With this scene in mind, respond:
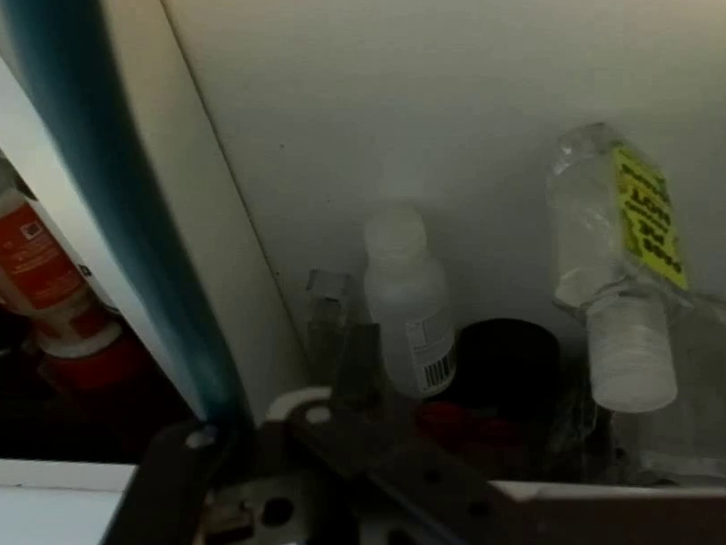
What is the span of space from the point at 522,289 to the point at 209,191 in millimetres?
134

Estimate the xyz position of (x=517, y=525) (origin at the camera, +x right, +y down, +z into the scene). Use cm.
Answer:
(1.9, 3.1, 7.9)

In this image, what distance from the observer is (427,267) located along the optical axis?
251 millimetres

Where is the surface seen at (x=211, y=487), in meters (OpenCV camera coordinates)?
(-0.022, 0.031, 0.100)

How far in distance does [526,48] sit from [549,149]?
0.134 feet

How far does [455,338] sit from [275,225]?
9.5 cm

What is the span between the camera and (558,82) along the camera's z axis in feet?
0.685

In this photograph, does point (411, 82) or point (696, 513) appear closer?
point (696, 513)

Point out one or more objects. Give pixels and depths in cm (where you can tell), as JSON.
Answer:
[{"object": "smaller translucent white bottle", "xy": [410, 317], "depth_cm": 25.8}, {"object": "clear bottle", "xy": [586, 212]}]

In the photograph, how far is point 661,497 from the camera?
0.302ft

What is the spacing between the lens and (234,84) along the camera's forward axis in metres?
0.234

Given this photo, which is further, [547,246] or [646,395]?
[547,246]

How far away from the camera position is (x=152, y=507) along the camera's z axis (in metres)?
0.096

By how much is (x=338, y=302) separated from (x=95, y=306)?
0.327 ft

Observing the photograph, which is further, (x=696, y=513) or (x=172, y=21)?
(x=172, y=21)

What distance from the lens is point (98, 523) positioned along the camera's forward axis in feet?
0.630

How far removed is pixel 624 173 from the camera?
0.200m

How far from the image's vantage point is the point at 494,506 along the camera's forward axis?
84 millimetres
